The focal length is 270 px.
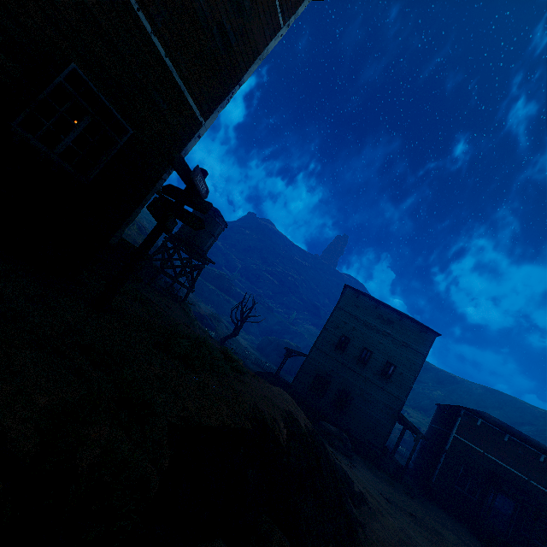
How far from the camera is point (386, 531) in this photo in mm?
10039

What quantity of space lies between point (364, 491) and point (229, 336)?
1855cm

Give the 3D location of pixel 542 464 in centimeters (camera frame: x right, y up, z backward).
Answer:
(1880, -1336, -1912)

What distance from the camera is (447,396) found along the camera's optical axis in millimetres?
62281

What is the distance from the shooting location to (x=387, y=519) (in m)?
10.9

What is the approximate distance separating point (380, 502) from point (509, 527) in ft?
47.8

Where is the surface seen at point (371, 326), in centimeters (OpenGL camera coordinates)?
(827, -452, -2312)

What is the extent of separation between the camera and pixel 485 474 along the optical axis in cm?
1973

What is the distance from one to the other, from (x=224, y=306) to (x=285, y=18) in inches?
2437

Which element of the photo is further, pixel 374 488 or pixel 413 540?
pixel 374 488

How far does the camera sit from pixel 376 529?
31.6 feet

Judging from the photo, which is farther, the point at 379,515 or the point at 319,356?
the point at 319,356

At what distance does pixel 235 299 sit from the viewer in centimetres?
7906

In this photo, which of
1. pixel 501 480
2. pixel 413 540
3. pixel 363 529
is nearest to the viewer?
pixel 363 529

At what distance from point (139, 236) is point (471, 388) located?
7921cm

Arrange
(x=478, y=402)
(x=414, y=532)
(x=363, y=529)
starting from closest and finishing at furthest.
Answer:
(x=363, y=529) → (x=414, y=532) → (x=478, y=402)

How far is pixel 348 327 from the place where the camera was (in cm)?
2336

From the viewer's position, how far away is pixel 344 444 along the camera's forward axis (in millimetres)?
17812

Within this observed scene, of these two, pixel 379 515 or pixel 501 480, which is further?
pixel 501 480

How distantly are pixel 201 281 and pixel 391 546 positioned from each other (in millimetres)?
58944

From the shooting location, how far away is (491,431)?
2058cm

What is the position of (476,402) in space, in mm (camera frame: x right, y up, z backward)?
(45575, -28880, -61406)

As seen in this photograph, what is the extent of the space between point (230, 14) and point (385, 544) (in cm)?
1626
